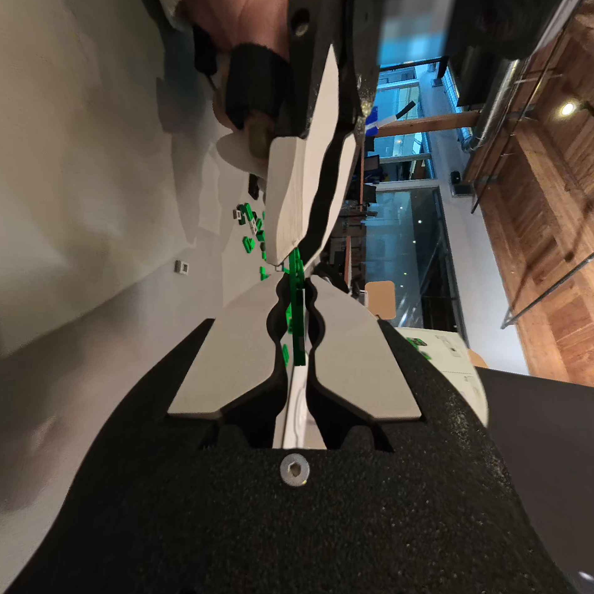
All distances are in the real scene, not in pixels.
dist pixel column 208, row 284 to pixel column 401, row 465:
17.2 cm
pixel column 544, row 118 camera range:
371.1 cm
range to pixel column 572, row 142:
322.9 cm
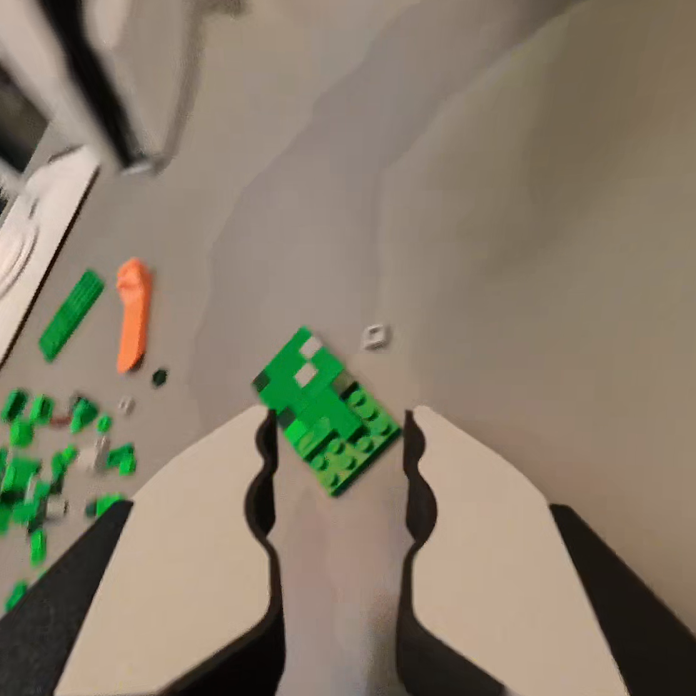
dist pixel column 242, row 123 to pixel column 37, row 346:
20.6 cm
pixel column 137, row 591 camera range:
6.9 cm
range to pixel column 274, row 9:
37.3 cm
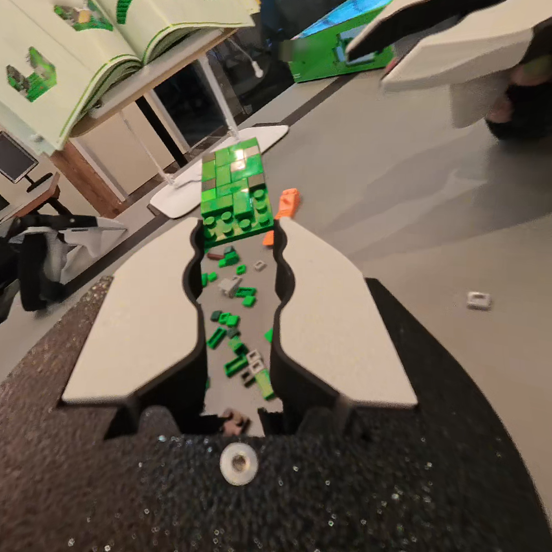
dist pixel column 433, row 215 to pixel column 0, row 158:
294.3 cm
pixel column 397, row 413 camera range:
6.8 cm
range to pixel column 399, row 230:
22.6 cm
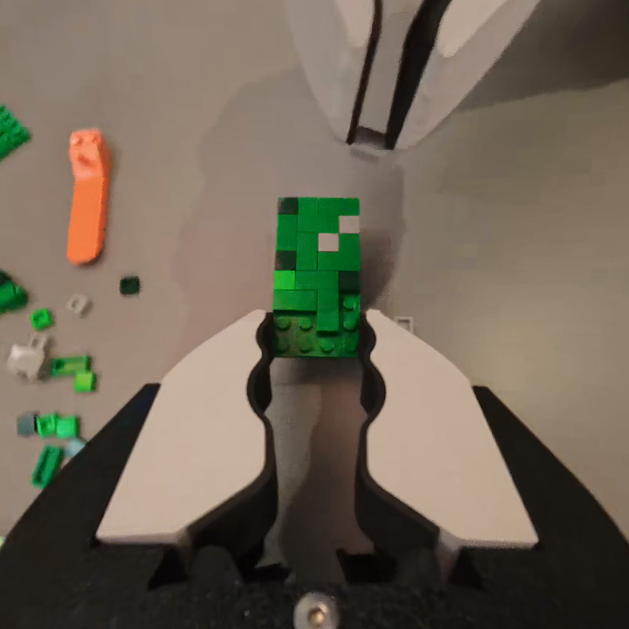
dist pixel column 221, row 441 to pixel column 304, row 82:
20.6 cm
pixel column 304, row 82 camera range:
22.1 cm
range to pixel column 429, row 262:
17.2 cm
